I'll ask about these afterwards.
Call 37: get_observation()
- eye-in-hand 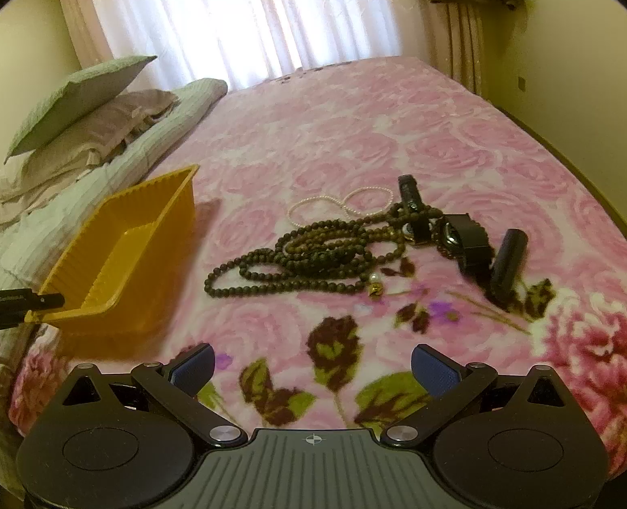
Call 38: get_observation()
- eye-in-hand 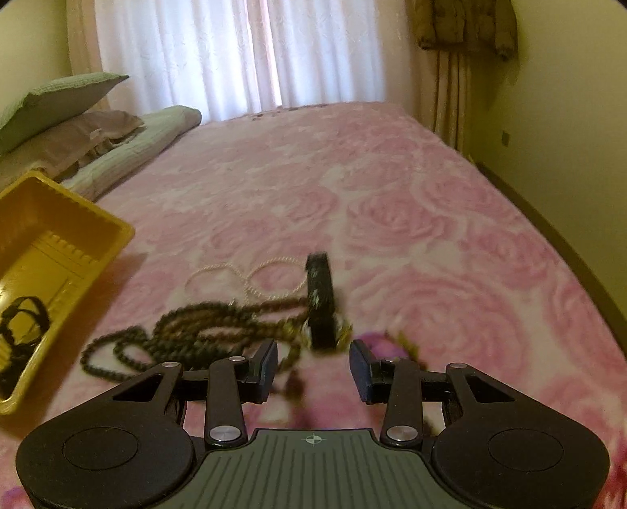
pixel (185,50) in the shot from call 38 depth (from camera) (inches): 57.8
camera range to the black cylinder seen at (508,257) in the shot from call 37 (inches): 8.0
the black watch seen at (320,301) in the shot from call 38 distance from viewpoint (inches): 7.5
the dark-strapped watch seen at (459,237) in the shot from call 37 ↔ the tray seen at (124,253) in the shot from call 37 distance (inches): 17.3
